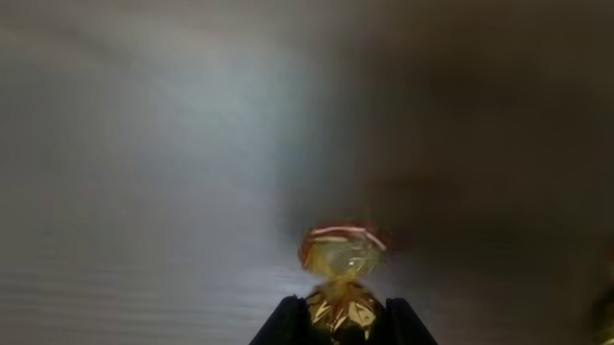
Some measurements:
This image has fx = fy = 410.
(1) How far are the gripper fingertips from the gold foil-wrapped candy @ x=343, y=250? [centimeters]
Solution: approximately 2 centimeters
